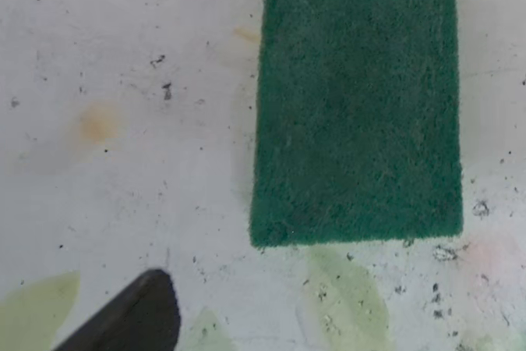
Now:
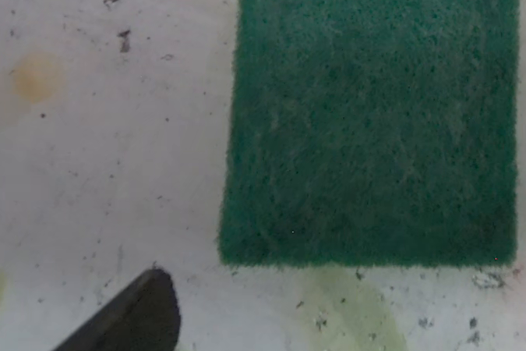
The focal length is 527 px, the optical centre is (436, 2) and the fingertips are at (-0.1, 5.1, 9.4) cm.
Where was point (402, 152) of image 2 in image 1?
[379, 159]
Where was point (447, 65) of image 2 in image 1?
[409, 95]
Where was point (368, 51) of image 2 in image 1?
[353, 88]
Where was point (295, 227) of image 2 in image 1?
[306, 216]
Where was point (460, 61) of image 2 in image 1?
[418, 91]
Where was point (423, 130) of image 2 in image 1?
[394, 142]
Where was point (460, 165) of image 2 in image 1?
[421, 165]
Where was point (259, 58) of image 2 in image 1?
[275, 97]
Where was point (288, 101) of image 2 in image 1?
[297, 126]
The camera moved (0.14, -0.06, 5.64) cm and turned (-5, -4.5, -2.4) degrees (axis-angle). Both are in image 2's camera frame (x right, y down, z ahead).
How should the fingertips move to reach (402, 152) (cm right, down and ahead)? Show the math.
Same point in image 1: (379, 159)
Lens distortion: small, but non-square pixels can throw off triangulation
Depth by eye ≈ 12.5 cm
Right of the camera ≈ -0.8 cm
Down from the camera ≈ 3.3 cm
Offset = (right, down, depth) - fingertips = (-0.8, 3.3, 12.5) - (-0.1, 5.1, 9.4) = (-0.7, -1.8, 3.1) cm
Would the fingertips close on that exact spot? no
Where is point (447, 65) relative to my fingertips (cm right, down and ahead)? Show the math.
Same point in image 1: (409, 95)
Lens distortion: small, but non-square pixels can throw off triangulation
Depth by eye ≈ 12.9 cm
Right of the camera = (x - centre x) × depth / focal length = (447 - 436) × 12.9 / 527 = 0.3 cm
Down from the camera = (y - centre y) × depth / focal length = (65 - 2) × 12.9 / 527 = 1.5 cm
Offset = (right, down, depth) - fingertips = (0.3, 1.5, 12.9) - (-0.1, 5.1, 9.4) = (0.4, -3.6, 3.5) cm
Would the fingertips close on that exact spot? no
